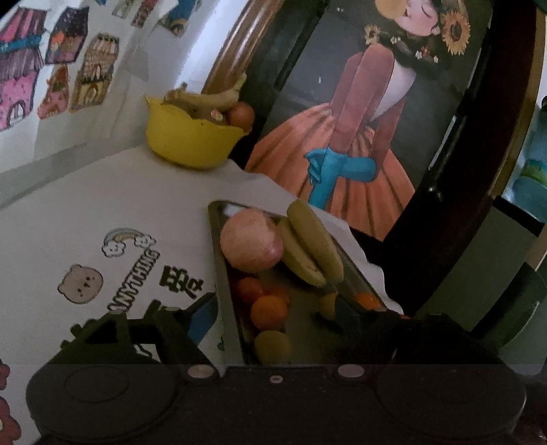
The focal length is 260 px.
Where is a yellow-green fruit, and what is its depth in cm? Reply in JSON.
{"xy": [272, 346], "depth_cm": 16.8}
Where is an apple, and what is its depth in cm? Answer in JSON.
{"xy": [251, 245], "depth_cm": 23.3}
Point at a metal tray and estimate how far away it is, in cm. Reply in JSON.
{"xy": [224, 291], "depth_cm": 20.7}
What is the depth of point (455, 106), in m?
0.736
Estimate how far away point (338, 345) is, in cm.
22.6
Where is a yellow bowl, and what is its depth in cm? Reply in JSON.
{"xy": [191, 140], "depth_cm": 39.3}
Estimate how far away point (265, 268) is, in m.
0.245
